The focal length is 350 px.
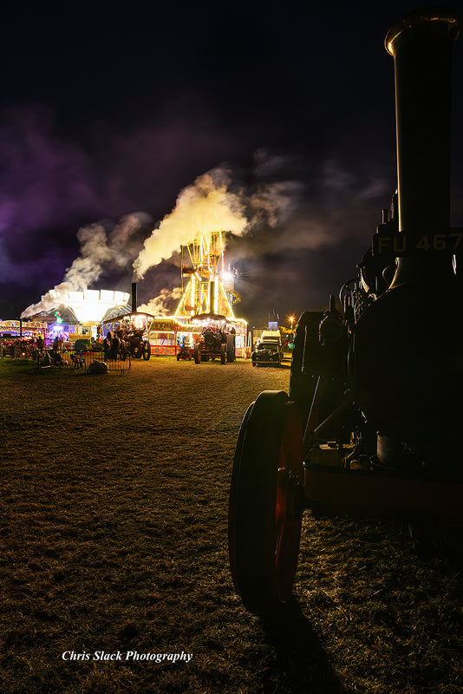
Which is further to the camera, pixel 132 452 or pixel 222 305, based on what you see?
pixel 222 305

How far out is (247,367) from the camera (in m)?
19.8

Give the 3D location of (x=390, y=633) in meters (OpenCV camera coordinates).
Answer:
(0.84, 1.52, 1.88)

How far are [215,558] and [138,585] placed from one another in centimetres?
56

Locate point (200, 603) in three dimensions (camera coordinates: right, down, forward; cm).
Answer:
(-18, 152, 210)

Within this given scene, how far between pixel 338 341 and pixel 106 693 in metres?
2.25

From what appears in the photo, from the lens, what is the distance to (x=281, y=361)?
2361 cm

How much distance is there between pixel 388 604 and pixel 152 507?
2039 mm

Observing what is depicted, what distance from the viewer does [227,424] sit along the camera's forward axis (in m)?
6.50

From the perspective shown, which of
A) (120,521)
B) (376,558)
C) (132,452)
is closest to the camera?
(376,558)

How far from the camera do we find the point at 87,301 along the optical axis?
71.2 meters

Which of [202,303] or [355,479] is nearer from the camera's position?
[355,479]

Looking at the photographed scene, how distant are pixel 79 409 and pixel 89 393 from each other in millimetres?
2236

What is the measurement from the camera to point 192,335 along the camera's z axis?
112ft

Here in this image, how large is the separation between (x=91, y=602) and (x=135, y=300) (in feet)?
123

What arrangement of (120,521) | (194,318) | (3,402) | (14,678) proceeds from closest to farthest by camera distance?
(14,678), (120,521), (3,402), (194,318)

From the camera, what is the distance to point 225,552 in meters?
2.61

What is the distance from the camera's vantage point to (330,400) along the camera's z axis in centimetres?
324

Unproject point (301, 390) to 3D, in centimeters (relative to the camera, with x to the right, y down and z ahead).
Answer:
(80, 50, 405)

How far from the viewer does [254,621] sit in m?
1.97

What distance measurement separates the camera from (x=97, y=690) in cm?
160

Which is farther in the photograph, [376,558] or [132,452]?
[132,452]

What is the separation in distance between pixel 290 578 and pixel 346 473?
0.88 metres
